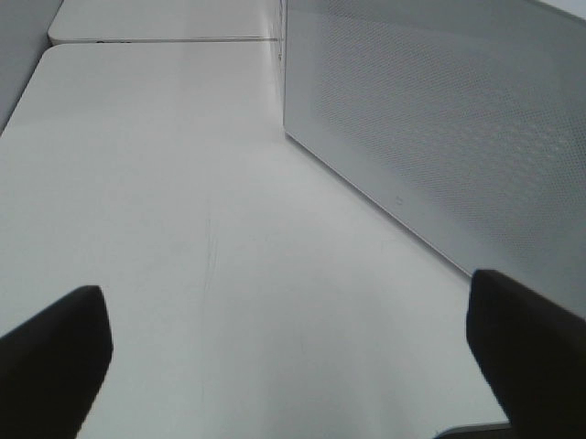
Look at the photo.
Say how far point (173, 242) is from the grey perforated panel seen at (439, 119). Roughly is fine. -> ~0.28 m
What's the camera's distance to point (417, 384)? Roughly is fine. -> ~0.37 m
Determine the distance from point (88, 339) to point (417, 384). Roughly is fine. -> ~0.32 m
How far away does the grey perforated panel seen at (439, 119) sit from the point where this was shot? Roughly is fine. -> ~0.36 m
How much distance separates the camera from point (88, 339)? Roughly is fine. -> ~0.11 m
